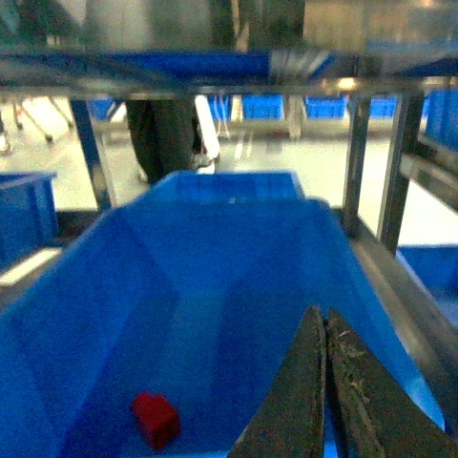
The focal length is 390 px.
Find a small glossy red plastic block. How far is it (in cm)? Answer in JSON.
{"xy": [157, 415], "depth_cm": 39.1}
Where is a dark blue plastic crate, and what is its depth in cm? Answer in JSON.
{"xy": [3, 233], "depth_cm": 83.9}
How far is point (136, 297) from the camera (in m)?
0.610
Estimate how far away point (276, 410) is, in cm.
6.7
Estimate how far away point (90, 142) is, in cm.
94.0
